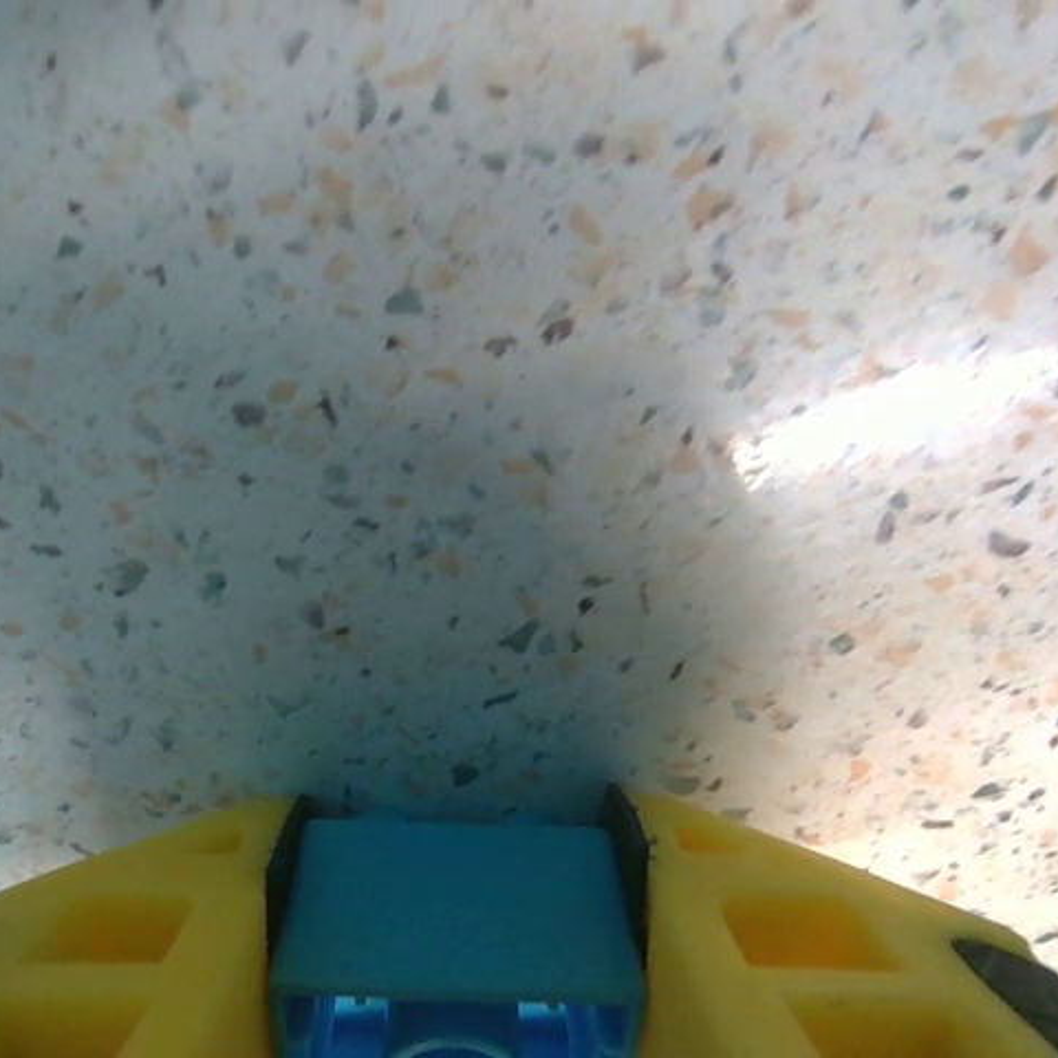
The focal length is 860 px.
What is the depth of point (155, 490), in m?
0.077
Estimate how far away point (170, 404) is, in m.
0.073
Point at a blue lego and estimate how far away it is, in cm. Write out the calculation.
Location: (437, 937)
Edge pixels: (281, 937), (631, 937)
Apparent size = 631 - 281 = 350 px
Actual size ~ 3.1 cm
Distance from the camera = focal length * actual size / apparent size = 860 * 3.1 / 350 = 7.6 cm
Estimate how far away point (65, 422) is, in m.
0.074
